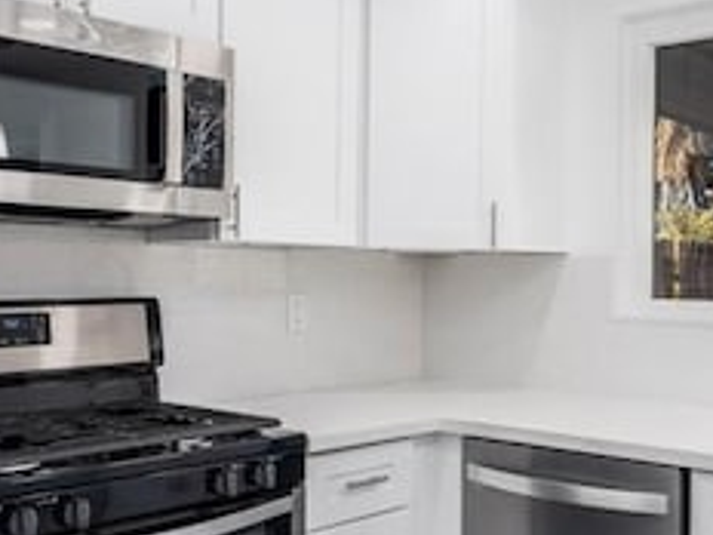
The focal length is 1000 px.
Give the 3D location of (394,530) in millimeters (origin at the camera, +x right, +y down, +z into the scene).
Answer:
(103, 654, 2473)

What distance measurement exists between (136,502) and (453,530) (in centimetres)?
93

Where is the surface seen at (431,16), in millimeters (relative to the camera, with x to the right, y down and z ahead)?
(223, -708, 2832)

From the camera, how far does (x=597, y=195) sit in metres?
3.07

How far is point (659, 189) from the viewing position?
3.01m

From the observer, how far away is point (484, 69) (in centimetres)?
284

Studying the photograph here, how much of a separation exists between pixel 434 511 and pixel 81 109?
1281 mm

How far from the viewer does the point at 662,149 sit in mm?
3004

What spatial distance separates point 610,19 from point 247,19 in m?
1.17

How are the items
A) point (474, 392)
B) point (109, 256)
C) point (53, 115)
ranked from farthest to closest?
point (474, 392) → point (109, 256) → point (53, 115)

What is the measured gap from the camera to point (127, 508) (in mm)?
1886

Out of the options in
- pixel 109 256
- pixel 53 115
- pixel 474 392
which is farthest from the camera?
pixel 474 392

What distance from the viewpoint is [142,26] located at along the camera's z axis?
2323 mm

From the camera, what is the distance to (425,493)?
8.34ft

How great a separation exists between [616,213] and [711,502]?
1204mm

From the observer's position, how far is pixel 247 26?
8.35ft

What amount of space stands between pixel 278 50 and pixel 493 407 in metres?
1.11

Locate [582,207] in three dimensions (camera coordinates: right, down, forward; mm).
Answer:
(723, -190, 3103)

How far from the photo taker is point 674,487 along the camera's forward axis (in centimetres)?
209

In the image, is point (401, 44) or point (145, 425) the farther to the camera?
point (401, 44)

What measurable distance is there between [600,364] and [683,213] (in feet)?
1.74

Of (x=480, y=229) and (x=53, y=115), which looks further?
(x=480, y=229)

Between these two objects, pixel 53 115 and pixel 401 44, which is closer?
pixel 53 115
